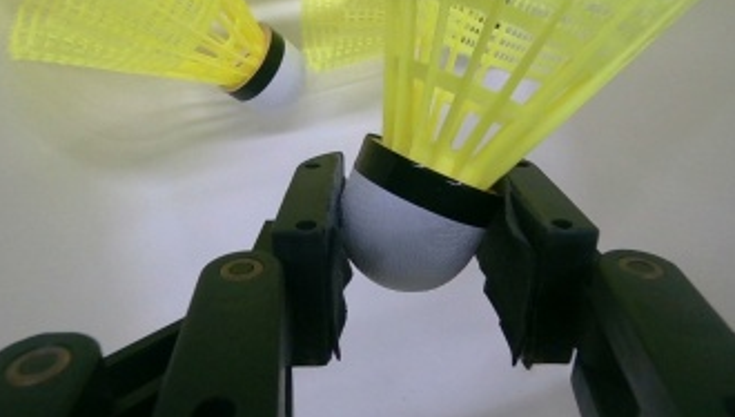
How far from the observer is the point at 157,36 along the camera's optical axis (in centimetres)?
12.9

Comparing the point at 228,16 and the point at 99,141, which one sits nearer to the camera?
the point at 228,16

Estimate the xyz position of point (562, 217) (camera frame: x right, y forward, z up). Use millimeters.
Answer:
(34, 83, -2)

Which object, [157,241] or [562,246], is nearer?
[562,246]

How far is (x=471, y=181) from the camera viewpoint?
3.66 inches

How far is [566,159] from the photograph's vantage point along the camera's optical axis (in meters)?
0.197

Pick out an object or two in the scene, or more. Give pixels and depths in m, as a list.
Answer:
- shuttlecock (413, 230): 0.093 m

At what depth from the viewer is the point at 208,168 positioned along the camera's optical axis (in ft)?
0.594

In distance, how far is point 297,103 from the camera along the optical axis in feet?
0.601

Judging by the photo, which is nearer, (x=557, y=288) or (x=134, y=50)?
(x=557, y=288)

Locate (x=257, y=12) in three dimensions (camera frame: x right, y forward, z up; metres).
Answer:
(-0.041, 0.181, 0.073)

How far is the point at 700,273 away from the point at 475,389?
0.360 ft

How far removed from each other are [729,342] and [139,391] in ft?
0.260

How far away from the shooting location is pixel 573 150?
197mm

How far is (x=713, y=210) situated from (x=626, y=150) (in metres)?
0.047

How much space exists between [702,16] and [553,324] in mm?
191

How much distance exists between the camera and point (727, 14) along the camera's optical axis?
0.202 metres

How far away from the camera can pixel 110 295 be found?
0.181m
